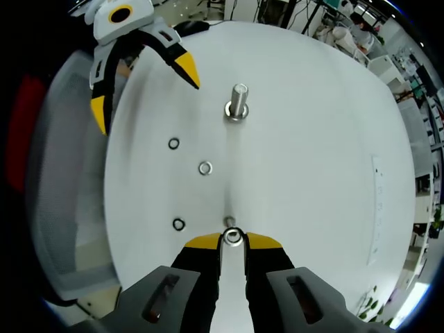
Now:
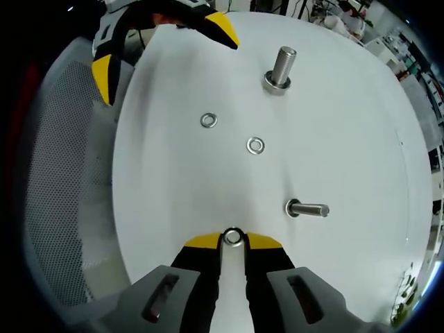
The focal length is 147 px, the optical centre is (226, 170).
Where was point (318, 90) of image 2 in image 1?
[282, 117]
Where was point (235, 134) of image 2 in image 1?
[192, 157]
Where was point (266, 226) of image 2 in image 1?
[205, 229]
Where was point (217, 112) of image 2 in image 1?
[181, 137]
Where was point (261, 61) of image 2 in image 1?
[232, 86]
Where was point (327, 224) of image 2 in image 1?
hidden
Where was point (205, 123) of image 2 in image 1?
[172, 146]
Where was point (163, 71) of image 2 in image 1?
[149, 89]
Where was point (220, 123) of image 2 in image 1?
[182, 147]
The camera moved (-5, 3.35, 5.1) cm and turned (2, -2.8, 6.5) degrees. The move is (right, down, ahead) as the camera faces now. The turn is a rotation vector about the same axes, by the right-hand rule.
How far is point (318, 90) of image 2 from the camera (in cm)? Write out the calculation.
In image 1: (282, 117)
Lens distortion: too large to triangulate
Depth: about 17.2 cm
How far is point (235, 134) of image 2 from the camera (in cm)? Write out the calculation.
In image 1: (192, 157)
Lens distortion: small
With the camera's turn undone = (192, 157) rotated by (-2, 2.8, -6.5) degrees = (199, 166)
Parallax in x = 199 - 235 = -36 px
Pixels from centre = 199 - 226 = -27 px
Depth = (focal length * move right - pixels from centre * move ahead) / parallax = (147 * (-5) - (-27) * 5.1) / (-36) = (-735 - (-137.7)) / (-36) = -597.3 / (-36) = 16.6 cm
